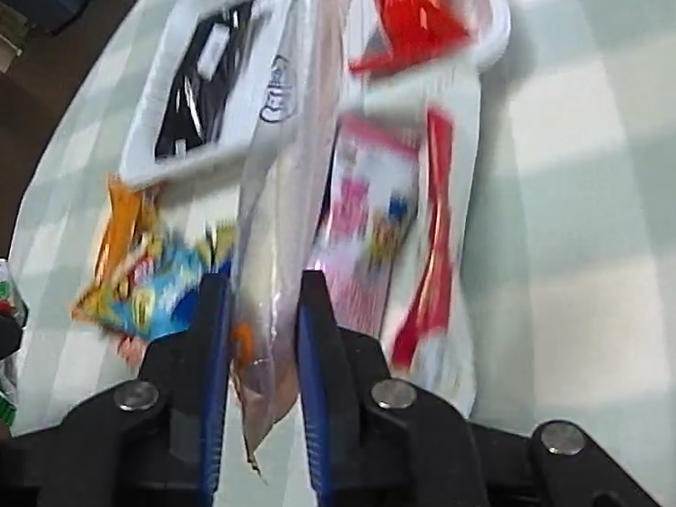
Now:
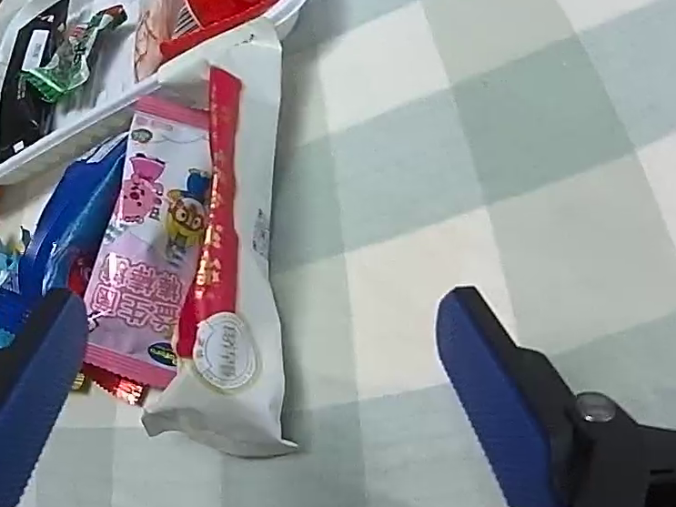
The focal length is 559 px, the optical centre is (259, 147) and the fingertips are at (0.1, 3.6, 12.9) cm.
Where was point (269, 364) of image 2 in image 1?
[465, 381]
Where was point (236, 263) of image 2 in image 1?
[449, 290]
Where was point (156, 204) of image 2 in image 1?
[363, 223]
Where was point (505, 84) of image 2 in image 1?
[673, 146]
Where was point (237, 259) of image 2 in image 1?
[450, 286]
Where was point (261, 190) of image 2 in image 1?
[460, 221]
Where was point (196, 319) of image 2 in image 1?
[415, 337]
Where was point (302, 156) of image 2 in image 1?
[491, 190]
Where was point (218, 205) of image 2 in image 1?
[439, 236]
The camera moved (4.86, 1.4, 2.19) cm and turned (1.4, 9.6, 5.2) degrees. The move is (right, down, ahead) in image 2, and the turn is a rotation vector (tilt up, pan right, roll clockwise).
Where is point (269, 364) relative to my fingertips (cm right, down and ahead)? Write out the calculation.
Match in image 1: (465, 381)
Lens distortion: too large to triangulate
Estimated depth ≈ 16.9 cm
Right of the camera ≈ 0.3 cm
Down from the camera ≈ 6.9 cm
Offset = (right, down, depth) − fingertips = (0.3, 6.9, 16.9) − (0.1, 3.6, 12.9) = (0.2, 3.3, 4.0) cm
Would the fingertips close on that exact spot? no
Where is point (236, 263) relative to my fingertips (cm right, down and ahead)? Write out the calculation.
Match in image 1: (449, 290)
Lens distortion: too large to triangulate
Estimated depth ≈ 17.6 cm
Right of the camera = (x − centre x) × depth / focal length = (236 − 259) × 17.6 / 559 = -0.7 cm
Down from the camera = (y − centre y) × depth / focal length = (263 − 147) × 17.6 / 559 = 3.7 cm
Offset = (right, down, depth) − fingertips = (-0.7, 3.7, 17.6) − (0.1, 3.6, 12.9) = (-0.8, 0.1, 4.7) cm
Would the fingertips close on that exact spot? no
